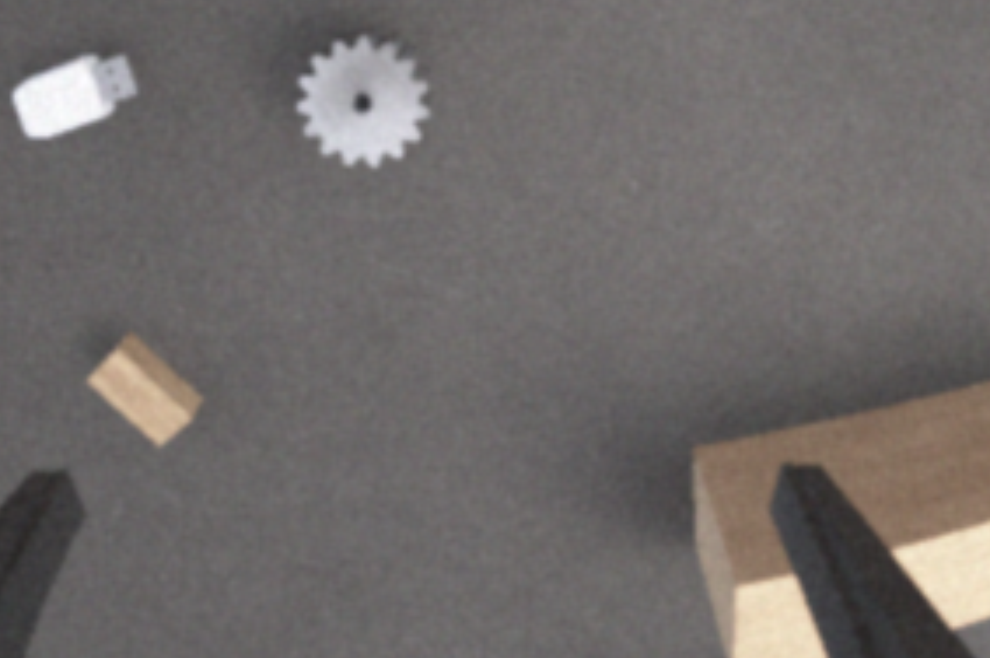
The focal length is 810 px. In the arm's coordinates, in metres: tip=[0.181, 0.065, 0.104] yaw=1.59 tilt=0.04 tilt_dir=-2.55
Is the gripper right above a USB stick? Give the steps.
USB stick: pixel (75, 92)
Spot straight below the gripper: (454, 184)
Gap right in the image ~ -0.110 m
Gap up in the image ~ 0.035 m
Image right, in the arm's axes = (cos(yaw), sin(yaw)) = (cos(1.59), sin(1.59)) = (-0.019, 1.000)
Image up, in the arm's axes = (-sin(yaw), cos(yaw)) = (-1.000, -0.019)
Move = gap right * image right + gap up * image up = -0.110 * (-0.019, 1.000) + 0.035 * (-1.000, -0.019) = (-0.033, -0.111) m
Goal = tip + move = (0.181, 0.065) + (-0.033, -0.111) = (0.148, -0.046) m
Distance to move = sqrt((-0.033)**2 + (-0.111)**2) = 0.116 m
Lined up (within 0.02 m)? 0.116 >= 0.02, so no
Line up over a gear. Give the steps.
Gear: pixel (379, 78)
Spot straight below the gripper: (454, 184)
Gap right in the image ~ -0.017 m
Gap up in the image ~ 0.036 m
Image right, in the arm's axes = (cos(yaw), sin(yaw)) = (cos(1.59), sin(1.59)) = (-0.019, 1.000)
Image up, in the arm's axes = (-sin(yaw), cos(yaw)) = (-1.000, -0.019)
Move = gap right * image right + gap up * image up = -0.017 * (-0.019, 1.000) + 0.036 * (-1.000, -0.019) = (-0.036, -0.018) m
Goal = tip + move = (0.181, 0.065) + (-0.036, -0.018) = (0.145, 0.047) m
Distance to move = sqrt((-0.036)**2 + (-0.018)**2) = 0.040 m
Lined up before the move (within 0.02 m)? 0.040 >= 0.02, so no
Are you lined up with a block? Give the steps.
Block: pixel (145, 390)
Spot straight below the gripper: (454, 184)
Gap right in the image ~ -0.105 m
Gap up in the image ~ -0.065 m
Image right, in the arm's axes = (cos(yaw), sin(yaw)) = (cos(1.59), sin(1.59)) = (-0.019, 1.000)
Image up, in the arm's axes = (-sin(yaw), cos(yaw)) = (-1.000, -0.019)
Move = gap right * image right + gap up * image up = -0.105 * (-0.019, 1.000) + (-0.065) * (-1.000, -0.019) = (0.067, -0.104) m
Goal = tip + move = (0.181, 0.065) + (0.067, -0.104) = (0.248, -0.039) m
Distance to move = sqrt(0.067**2 + (-0.104)**2) = 0.124 m
Lined up (within 0.02 m)? 0.124 >= 0.02, so no
